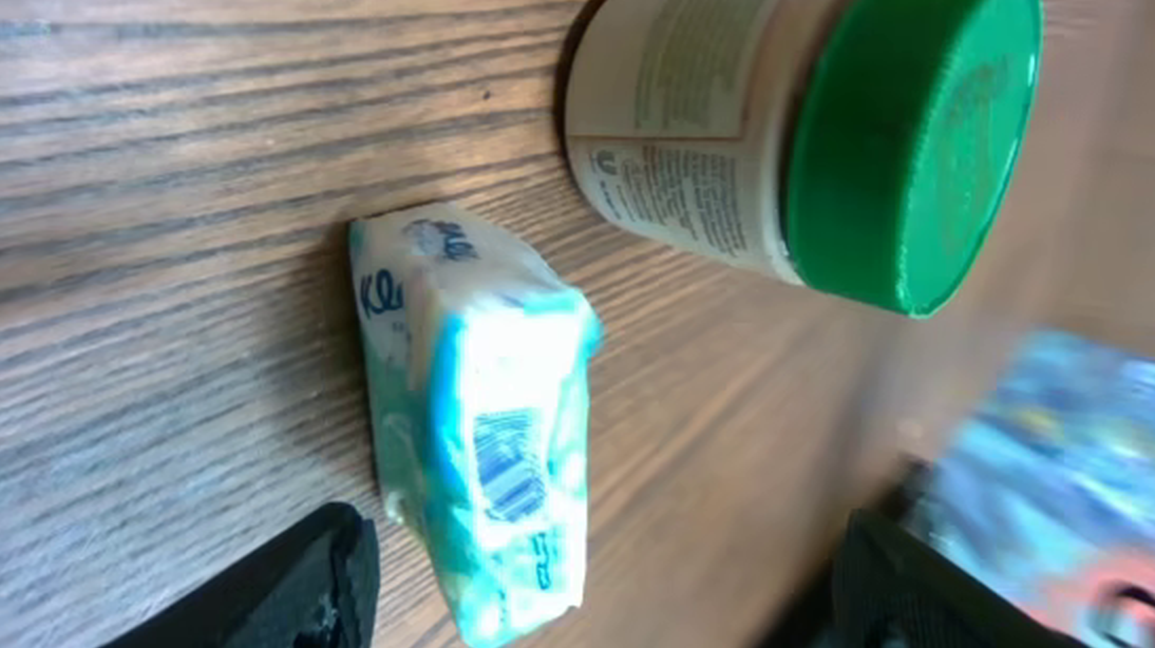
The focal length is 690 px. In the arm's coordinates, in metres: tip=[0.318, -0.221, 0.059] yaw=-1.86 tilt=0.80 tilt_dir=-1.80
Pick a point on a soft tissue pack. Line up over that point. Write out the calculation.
Soft tissue pack: at (480, 332)
Where the gripper would land: (479, 463)
Error right in the picture ~ 0.001 m
Error up in the picture ~ 0.024 m
Picture right, in the arm's axes = (cos(yaw), sin(yaw)) = (cos(-1.86), sin(-1.86)) = (-0.285, -0.958)
Picture up, in the arm's axes = (-sin(yaw), cos(yaw)) = (0.958, -0.285)
Move = error right * picture right + error up * picture up = 0.001 * (-0.285, -0.958) + 0.024 * (0.958, -0.285) = (0.023, -0.008) m
Goal = tip + move = (0.318, -0.221) + (0.023, -0.008) = (0.341, -0.229) m
Distance to move = sqrt(0.023**2 + (-0.008)**2) = 0.024 m
Lined up before moving (within 0.02 m)? 0.024 >= 0.02, so no
